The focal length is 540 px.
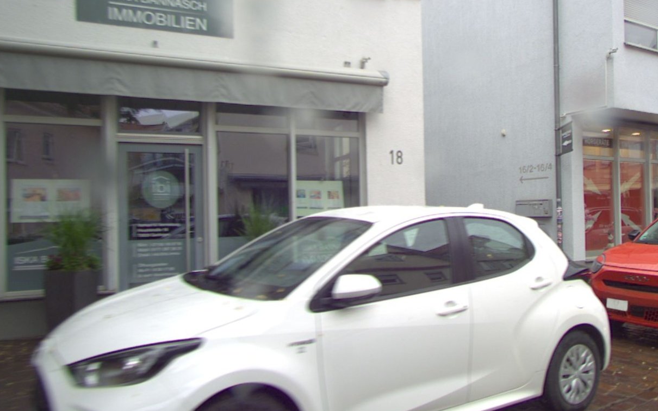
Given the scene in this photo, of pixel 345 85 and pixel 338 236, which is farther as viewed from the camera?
pixel 345 85

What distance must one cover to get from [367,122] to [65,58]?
12.5ft

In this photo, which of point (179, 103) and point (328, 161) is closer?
point (179, 103)

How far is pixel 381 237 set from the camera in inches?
126

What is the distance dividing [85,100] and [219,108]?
1689mm

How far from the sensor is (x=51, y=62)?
20.4ft

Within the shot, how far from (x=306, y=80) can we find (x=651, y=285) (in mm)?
4782

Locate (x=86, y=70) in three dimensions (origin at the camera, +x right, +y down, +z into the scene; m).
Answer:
(-2.72, -1.46, 6.34)

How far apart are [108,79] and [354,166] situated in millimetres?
3562

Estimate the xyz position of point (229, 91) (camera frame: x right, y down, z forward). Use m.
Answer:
(-1.22, -1.38, 6.87)

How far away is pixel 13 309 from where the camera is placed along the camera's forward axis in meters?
6.23

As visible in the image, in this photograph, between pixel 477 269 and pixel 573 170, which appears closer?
pixel 477 269

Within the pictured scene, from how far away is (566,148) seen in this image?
34.0 ft

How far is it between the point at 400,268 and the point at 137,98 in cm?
473

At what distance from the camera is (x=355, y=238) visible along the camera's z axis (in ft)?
10.1

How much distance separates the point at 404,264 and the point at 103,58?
4.37 m

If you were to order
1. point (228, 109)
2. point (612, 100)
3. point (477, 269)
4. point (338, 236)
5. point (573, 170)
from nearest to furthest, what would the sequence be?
1. point (338, 236)
2. point (477, 269)
3. point (228, 109)
4. point (612, 100)
5. point (573, 170)

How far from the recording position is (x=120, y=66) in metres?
6.46

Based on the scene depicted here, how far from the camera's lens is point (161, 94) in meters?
6.60

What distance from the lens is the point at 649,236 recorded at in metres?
6.86

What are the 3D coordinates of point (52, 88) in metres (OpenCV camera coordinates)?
(-3.01, -1.23, 6.18)

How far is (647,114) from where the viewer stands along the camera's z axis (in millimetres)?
10429

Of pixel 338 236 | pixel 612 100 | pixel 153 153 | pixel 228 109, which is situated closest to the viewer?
pixel 338 236
